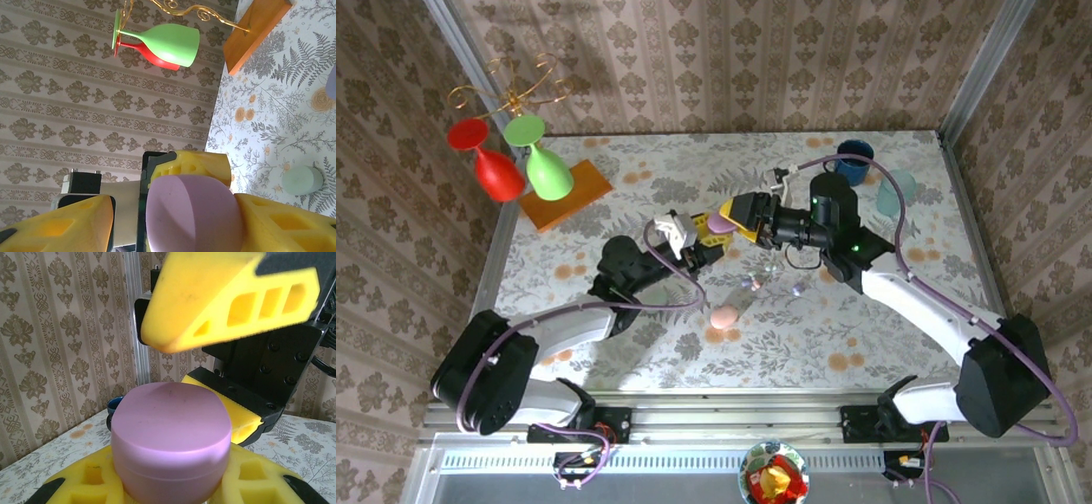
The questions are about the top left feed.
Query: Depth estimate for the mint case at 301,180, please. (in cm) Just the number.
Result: 31.2
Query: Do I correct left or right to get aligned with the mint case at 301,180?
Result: right
